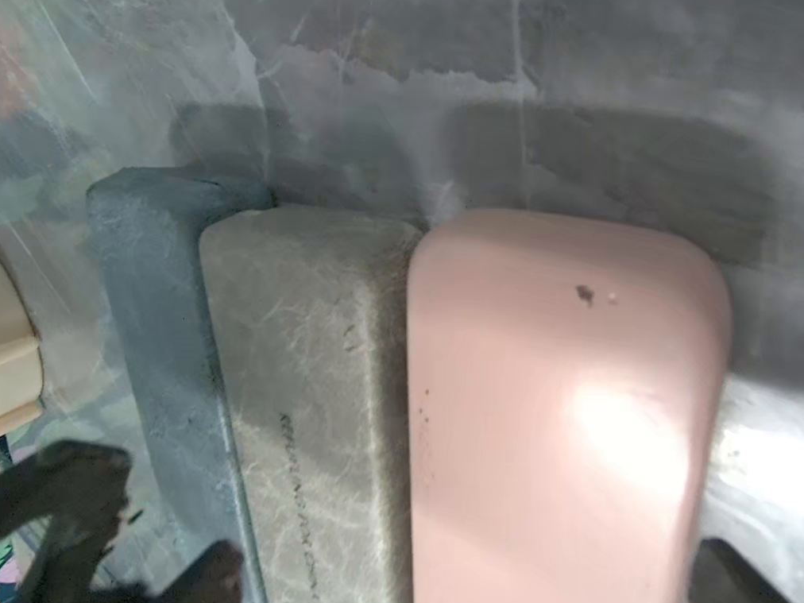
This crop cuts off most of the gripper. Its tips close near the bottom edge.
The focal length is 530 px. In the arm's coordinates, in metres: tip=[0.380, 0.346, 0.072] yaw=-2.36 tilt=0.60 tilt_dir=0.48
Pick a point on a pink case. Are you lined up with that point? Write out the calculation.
Pink case: pixel (558, 461)
Going straight down, the gripper lands at: (518, 482)
Error right in the image ≈ 0.008 m
Error up in the image ≈ 0.009 m
Image right, in the arm's axes = (cos(yaw), sin(yaw)) = (cos(-2.36), sin(-2.36)) = (-0.710, -0.704)
Image up, in the arm's axes = (-sin(yaw), cos(yaw)) = (0.704, -0.710)
Move = error right × image right + error up × image up = 0.008 × (-0.710, -0.704) + 0.009 × (0.704, -0.710) = (0.001, -0.012) m
New position = tip + move = (0.380, 0.346) + (0.001, -0.012) = (0.381, 0.334) m
Distance to move = √(0.001² + (-0.012)²) = 0.012 m
Lined up (within 0.02 m)? 0.012 < 0.02, so yes
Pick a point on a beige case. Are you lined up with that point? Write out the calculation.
Beige case: pixel (310, 380)
Going straight down, the gripper lands at: (518, 482)
Error right in the image ≈ -0.059 m
Error up in the image ≈ 0.008 m
Image right, in the arm's axes = (cos(yaw), sin(yaw)) = (cos(-2.36), sin(-2.36)) = (-0.710, -0.704)
Image up, in the arm's axes = (-sin(yaw), cos(yaw)) = (0.704, -0.710)
Move = error right × image right + error up × image up = -0.059 × (-0.710, -0.704) + 0.008 × (0.704, -0.710) = (0.048, 0.036) m
New position = tip + move = (0.380, 0.346) + (0.048, 0.036) = (0.428, 0.382) m
Distance to move = √(0.048² + 0.036²) = 0.060 m
Lined up (within 0.02 m)? 0.060 ≥ 0.02, so no
